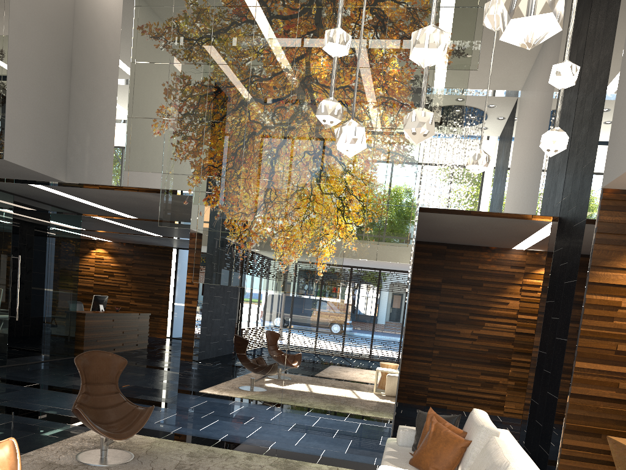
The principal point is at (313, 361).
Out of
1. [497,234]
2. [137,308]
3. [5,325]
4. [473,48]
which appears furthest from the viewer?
[137,308]

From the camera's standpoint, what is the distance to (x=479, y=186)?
597 cm

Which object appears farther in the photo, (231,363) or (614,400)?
(231,363)

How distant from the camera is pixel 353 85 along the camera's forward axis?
17.2ft

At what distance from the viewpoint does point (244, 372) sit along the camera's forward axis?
670 cm

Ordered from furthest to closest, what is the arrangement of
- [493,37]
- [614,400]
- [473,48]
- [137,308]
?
[137,308]
[493,37]
[473,48]
[614,400]

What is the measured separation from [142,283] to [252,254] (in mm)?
11756

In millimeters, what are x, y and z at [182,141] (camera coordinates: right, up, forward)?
(-1396, 2352, 5638)

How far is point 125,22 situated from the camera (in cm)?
659

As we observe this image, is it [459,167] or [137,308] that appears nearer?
[459,167]

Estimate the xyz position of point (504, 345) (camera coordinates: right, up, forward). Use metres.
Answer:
(3.20, 0.27, 8.83)

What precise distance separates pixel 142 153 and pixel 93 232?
30.4 feet

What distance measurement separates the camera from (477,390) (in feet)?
29.5

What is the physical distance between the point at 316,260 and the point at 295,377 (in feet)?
5.55

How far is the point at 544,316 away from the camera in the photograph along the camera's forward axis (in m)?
5.94

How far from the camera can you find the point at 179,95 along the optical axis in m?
5.60

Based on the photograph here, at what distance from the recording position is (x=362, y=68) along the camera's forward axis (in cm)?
522

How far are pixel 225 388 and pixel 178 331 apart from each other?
10.4m

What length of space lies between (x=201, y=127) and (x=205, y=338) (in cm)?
248

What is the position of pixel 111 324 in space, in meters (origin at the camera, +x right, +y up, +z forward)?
(-4.43, 0.82, 11.60)

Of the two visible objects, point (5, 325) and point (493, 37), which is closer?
point (493, 37)

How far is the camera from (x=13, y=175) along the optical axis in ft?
22.6

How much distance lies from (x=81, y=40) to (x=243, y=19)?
8.74 feet
